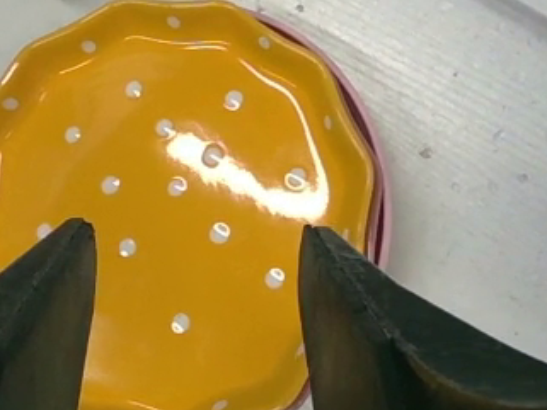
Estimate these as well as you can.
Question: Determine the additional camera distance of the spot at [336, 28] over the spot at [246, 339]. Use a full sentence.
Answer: Relative to the camera, the spot at [336, 28] is deeper than the spot at [246, 339] by 0.049 m.

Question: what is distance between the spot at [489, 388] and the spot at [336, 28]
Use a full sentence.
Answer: The Euclidean distance from the spot at [489, 388] to the spot at [336, 28] measures 0.308 m.

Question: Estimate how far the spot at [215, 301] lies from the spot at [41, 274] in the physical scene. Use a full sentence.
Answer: The distance separating the spot at [41, 274] and the spot at [215, 301] is roughly 0.210 m.

